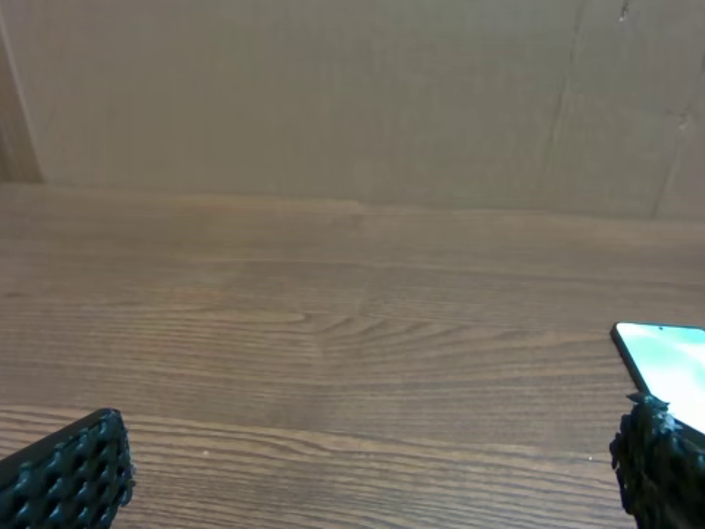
Question: lateral offset of the phone from the gripper fingers? Answer in centimetres. Answer in a sentence.
Answer: That's 23.7cm to the right.

Question: tcp to the phone along the approach axis, how far
Answer in centimetres. Tell me briefly.
Answer: Roughly 20.7cm.

